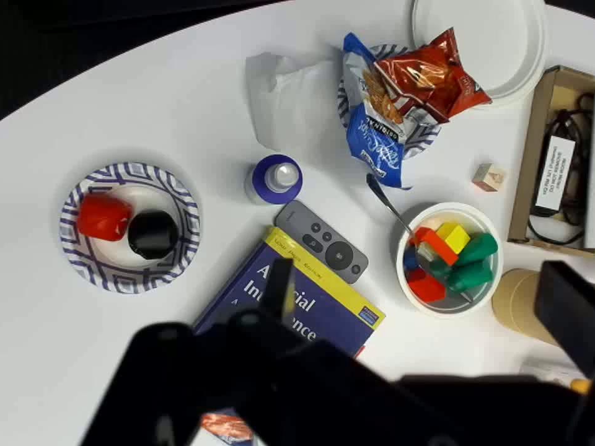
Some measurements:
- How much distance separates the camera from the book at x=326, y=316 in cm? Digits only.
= 57.3
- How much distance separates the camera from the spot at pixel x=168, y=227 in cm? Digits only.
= 53.5
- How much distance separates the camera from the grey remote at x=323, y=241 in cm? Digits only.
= 61.0
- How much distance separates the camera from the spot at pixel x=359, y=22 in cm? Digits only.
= 61.2
